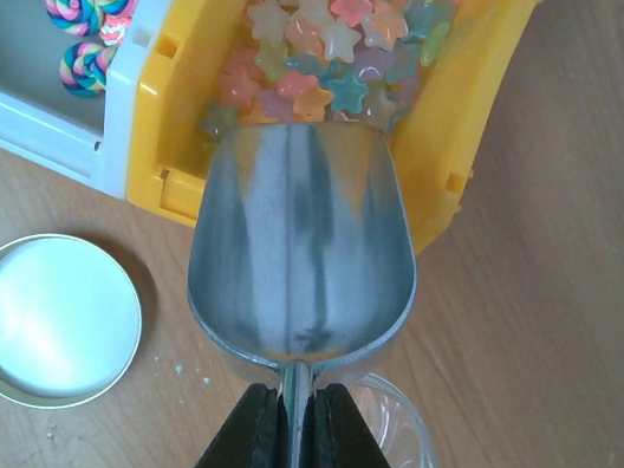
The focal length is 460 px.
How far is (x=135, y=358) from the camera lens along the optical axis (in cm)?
23.3

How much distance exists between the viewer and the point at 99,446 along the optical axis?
23.1 centimetres

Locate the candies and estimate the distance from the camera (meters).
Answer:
[329,33], 0.231 meters

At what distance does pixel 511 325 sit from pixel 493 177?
0.08 metres

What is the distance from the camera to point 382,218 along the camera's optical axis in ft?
0.40

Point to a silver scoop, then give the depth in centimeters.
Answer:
(299,247), 11.5 centimeters

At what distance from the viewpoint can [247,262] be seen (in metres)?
0.11

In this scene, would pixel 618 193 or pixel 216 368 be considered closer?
pixel 216 368

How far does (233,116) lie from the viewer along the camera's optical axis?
22.2cm

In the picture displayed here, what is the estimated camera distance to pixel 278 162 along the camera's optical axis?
130 millimetres

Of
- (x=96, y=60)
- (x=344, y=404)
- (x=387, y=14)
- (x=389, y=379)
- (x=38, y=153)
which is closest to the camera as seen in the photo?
(x=344, y=404)

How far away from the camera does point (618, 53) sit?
0.27 metres

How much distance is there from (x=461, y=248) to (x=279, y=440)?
20.2 cm

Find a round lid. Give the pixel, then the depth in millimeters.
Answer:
(49,320), 224 millimeters

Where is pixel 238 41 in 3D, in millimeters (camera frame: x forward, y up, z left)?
(220, 91, 35)

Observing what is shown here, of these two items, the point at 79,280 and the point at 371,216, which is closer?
the point at 371,216

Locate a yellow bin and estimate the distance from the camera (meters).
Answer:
(470, 117), 0.177 meters

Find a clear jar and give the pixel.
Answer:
(400, 436)

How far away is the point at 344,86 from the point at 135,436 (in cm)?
20.8

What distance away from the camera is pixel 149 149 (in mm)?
169

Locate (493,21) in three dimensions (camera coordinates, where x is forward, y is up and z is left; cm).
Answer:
(18.6, 8.4, -7.1)

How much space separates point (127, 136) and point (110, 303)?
10.0cm
